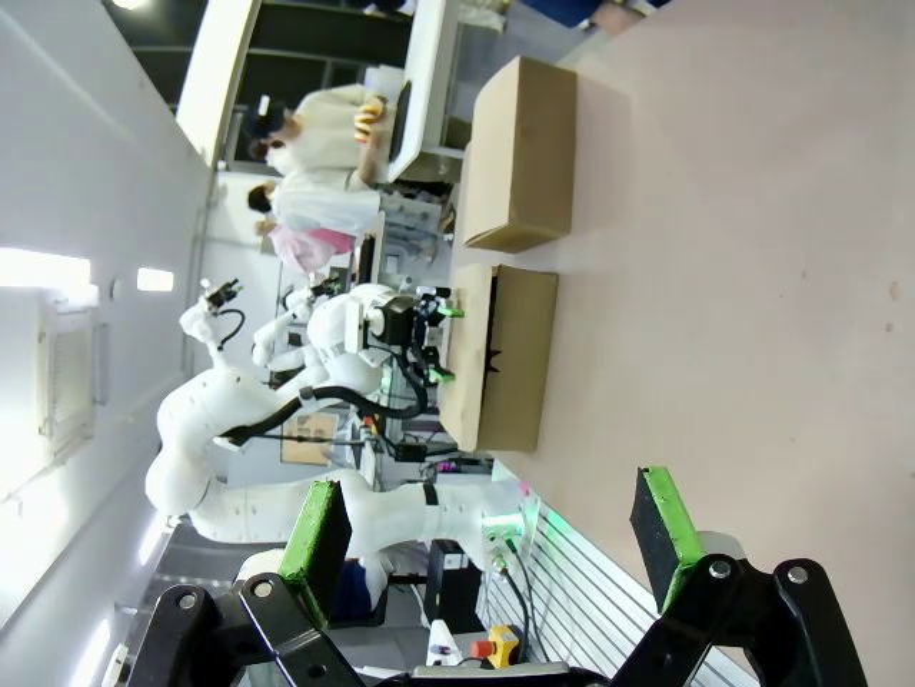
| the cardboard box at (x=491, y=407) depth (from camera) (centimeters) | 66.1 |
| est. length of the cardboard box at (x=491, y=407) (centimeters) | 23.4 |
